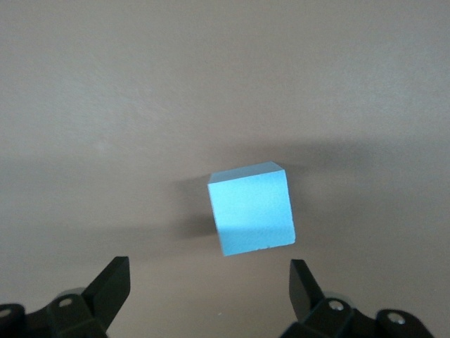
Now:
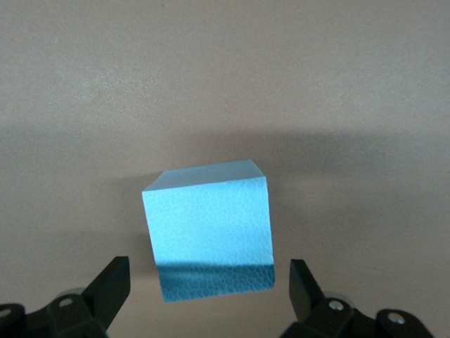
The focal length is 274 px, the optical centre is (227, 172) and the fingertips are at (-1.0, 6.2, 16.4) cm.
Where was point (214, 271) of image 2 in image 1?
[255, 233]
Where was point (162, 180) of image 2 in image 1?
[215, 178]
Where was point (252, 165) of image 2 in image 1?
[273, 164]
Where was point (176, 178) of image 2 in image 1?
[224, 176]
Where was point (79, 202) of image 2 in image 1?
[153, 199]
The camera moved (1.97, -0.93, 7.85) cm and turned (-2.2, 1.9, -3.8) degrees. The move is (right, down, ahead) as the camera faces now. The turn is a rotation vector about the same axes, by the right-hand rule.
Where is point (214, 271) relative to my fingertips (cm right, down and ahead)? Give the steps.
In image 1: (255, 233)
Lens distortion: small
Corrected for the turn = (255, 233) rotated by (2.2, -1.9, 3.8) degrees = (242, 223)
Parallax in y = 223 - 271 = -48 px
Pixels from centre = 223 - 172 = 51 px
Depth = (focal length * move down - pixels from centre * move ahead) / parallax = (274 * (-0.93) - 51 * 7.85) / (-48) = (-254.82 - 400.35) / (-48) = -655.17 / (-48) = 13.6 cm
Right of the camera = (x - centre x) * depth / focal length = (214 - 227) * 13.6 / 274 = -0.6 cm
Down from the camera = (y - centre y) * depth / focal length = (271 - 172) * 13.6 / 274 = 4.9 cm
Offset = (right, down, depth) - fingertips = (-0.6, 4.9, 13.6) - (-1.0, 6.2, 16.4) = (0.4, -1.3, -2.8) cm
Would closing now pinch that exact spot? maybe
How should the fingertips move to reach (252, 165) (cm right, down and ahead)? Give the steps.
In image 1: (273, 164)
Lens distortion: small, but the shift is too small to rely on once the turn is undone
Depth: about 16.5 cm
Right of the camera = (x - centre x) * depth / focal length = (252 - 227) * 16.5 / 274 = 1.5 cm
Down from the camera = (y - centre y) * depth / focal length = (165 - 172) * 16.5 / 274 = -0.4 cm
Offset = (right, down, depth) - fingertips = (1.5, -0.4, 16.5) - (-1.0, 6.2, 16.4) = (2.5, -6.6, 0.1) cm
Would closing now pinch that exact spot? no
